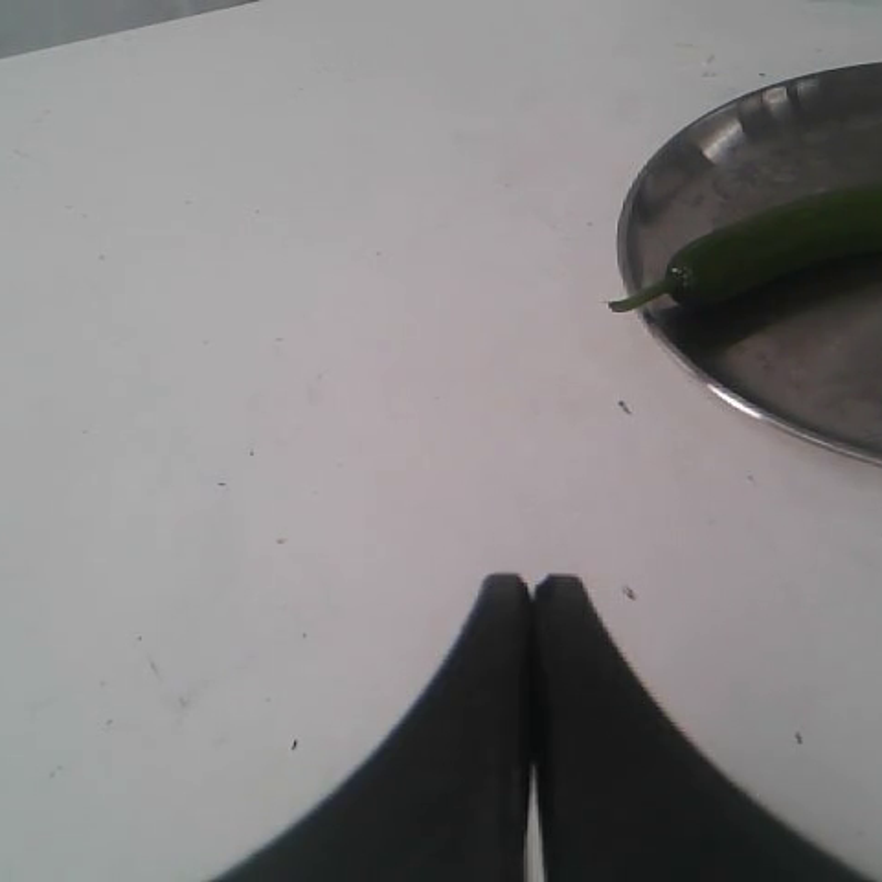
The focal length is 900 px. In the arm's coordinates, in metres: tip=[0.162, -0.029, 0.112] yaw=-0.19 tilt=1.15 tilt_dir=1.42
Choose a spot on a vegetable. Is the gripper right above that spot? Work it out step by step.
Vegetable: at (818, 228)
Going straight down, the gripper lands: below the picture
Offset right in the picture ≈ 0.101 m
Offset up in the picture ≈ 0.224 m
Picture right, in the arm's axes = (cos(yaw), sin(yaw)) = (cos(-0.19), sin(-0.19)) = (0.982, -0.189)
Picture up, in the arm's axes = (-sin(yaw), cos(yaw)) = (0.189, 0.982)
Move = offset right * picture right + offset up * picture up = 0.101 * (0.982, -0.189) + 0.224 * (0.189, 0.982) = (0.142, 0.201) m
Goal = tip + move = (0.162, -0.029) + (0.142, 0.201) = (0.304, 0.172) m
Distance to move = sqrt(0.142^2 + 0.201^2) = 0.246 m
Lined up (within 0.02 m)? 0.246 >= 0.02, so no
